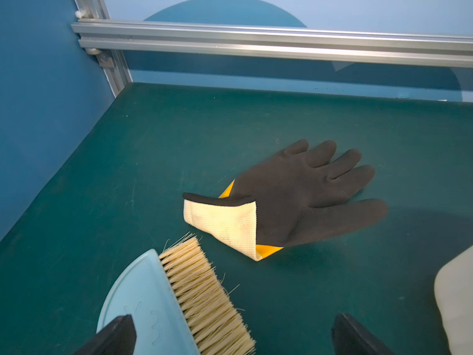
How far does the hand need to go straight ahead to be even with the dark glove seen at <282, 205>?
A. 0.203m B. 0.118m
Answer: B. 0.118m
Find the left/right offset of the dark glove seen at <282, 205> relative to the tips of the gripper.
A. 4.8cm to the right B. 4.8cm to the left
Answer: A. 4.8cm to the right
